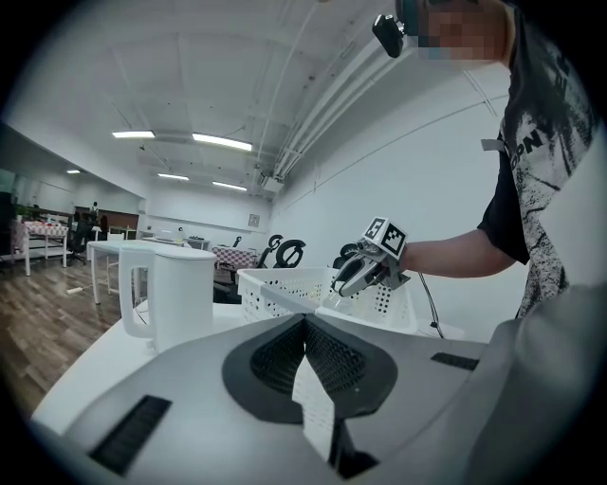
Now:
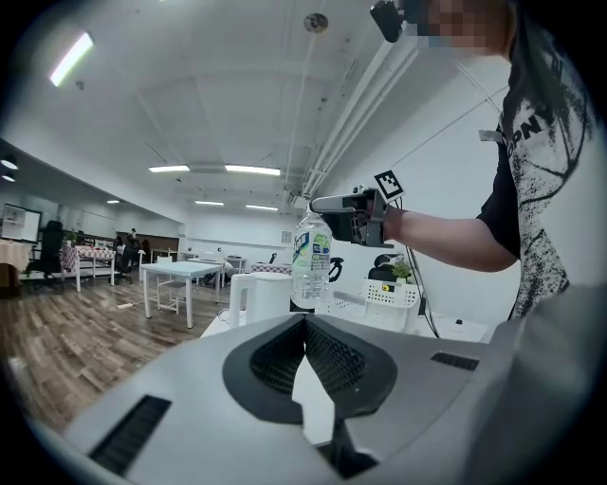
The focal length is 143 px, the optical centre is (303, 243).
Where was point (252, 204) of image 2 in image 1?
[220, 181]
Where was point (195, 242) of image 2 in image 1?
[156, 221]
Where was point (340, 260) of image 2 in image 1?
[301, 244]
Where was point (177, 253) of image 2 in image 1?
[136, 232]
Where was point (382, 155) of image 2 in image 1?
[364, 141]
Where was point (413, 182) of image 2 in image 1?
[395, 170]
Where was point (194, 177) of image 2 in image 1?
[160, 147]
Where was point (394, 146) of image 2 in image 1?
[376, 132]
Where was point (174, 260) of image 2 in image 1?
[129, 238]
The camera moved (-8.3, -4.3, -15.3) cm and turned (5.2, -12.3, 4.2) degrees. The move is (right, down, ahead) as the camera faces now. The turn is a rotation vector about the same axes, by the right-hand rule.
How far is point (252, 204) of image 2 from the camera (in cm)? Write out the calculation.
In image 1: (220, 181)
Lens distortion: too large to triangulate
Estimated depth ≈ 563.2 cm
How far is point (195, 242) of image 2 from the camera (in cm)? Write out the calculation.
In image 1: (156, 221)
Lens distortion: too large to triangulate
Estimated depth ≈ 552.2 cm
